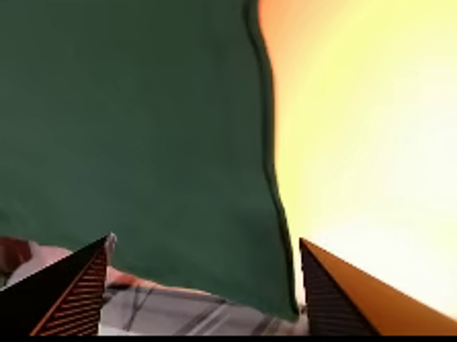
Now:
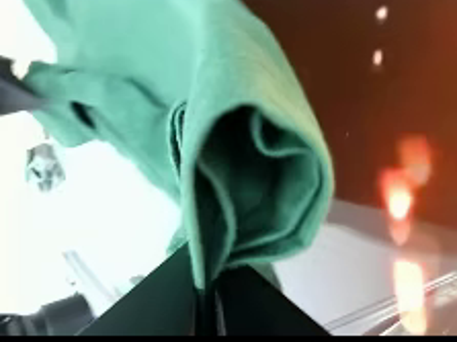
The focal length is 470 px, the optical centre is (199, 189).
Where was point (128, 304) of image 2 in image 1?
on the gripper
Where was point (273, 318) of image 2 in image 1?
on the gripper
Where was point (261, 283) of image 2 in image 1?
on the gripper
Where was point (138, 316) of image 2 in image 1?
on the gripper
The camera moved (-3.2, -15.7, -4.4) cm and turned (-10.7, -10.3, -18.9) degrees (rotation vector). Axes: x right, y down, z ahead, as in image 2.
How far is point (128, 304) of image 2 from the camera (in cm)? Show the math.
Same point in image 1: it moves with the camera, so can't triangulate
Estimated depth: about 13.6 cm
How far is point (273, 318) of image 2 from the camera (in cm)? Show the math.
Same point in image 1: it moves with the camera, so can't triangulate
Estimated depth: about 13.1 cm
